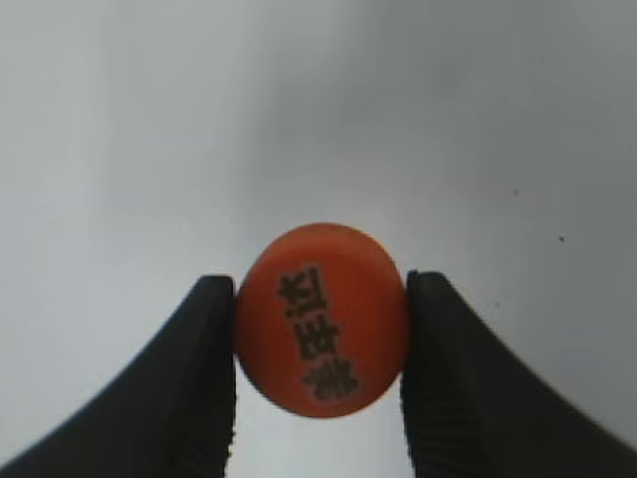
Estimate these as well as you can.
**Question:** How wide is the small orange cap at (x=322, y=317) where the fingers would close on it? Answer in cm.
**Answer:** 2.6 centimeters

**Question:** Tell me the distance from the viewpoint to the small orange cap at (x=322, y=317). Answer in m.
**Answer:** 0.105 meters

